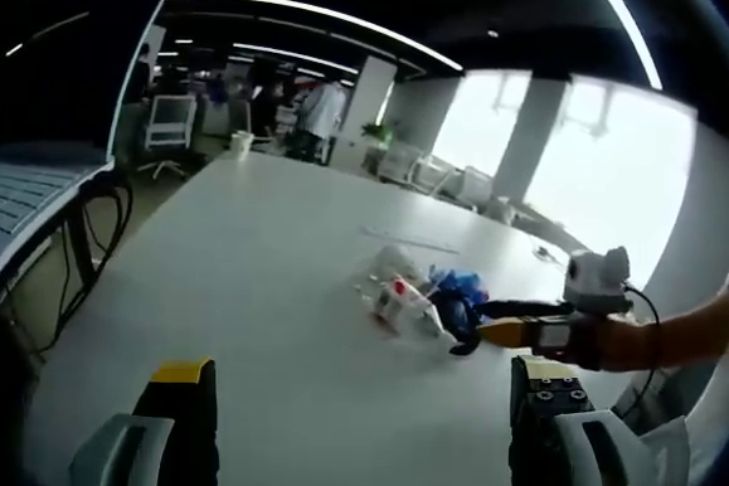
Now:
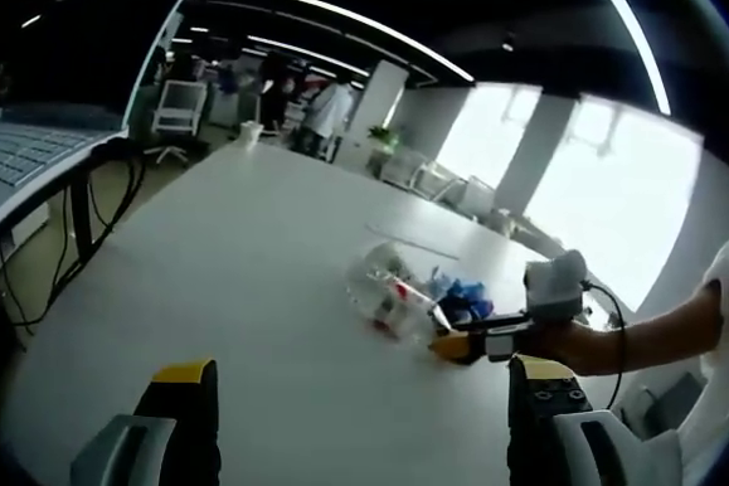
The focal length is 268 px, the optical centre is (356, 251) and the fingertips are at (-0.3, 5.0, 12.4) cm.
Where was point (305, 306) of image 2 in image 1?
[306, 314]
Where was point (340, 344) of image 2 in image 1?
[343, 349]
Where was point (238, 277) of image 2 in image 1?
[237, 291]
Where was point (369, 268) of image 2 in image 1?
[373, 271]
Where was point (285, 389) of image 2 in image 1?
[286, 394]
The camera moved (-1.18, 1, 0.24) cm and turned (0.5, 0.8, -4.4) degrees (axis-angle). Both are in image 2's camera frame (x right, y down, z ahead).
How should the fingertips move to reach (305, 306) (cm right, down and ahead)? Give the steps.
Match in image 1: (306, 314)
Lens distortion: small
Without the rotation = (306, 314) rotated by (-0.5, -0.8, 4.4) degrees = (297, 312)
Parallax in x = 297 - 305 = -8 px, too small to triangulate
Depth by eye ~ 31.4 cm
Right of the camera ~ -6.1 cm
Down from the camera ~ 6.7 cm
From the fingertips = (right, down, depth) - fingertips = (-6.1, 6.7, 31.4) - (-0.3, 5.0, 12.4) = (-5.8, 1.7, 19.0) cm
Would closing now pinch that exact spot? no
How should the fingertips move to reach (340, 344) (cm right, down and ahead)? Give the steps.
Match in image 1: (343, 349)
Lens distortion: too large to triangulate
Depth by eye ~ 28.4 cm
Right of the camera ~ -1.7 cm
Down from the camera ~ 10.4 cm
From the fingertips = (right, down, depth) - fingertips = (-1.7, 10.4, 28.4) - (-0.3, 5.0, 12.4) = (-1.4, 5.4, 16.0) cm
Would closing now pinch that exact spot? no
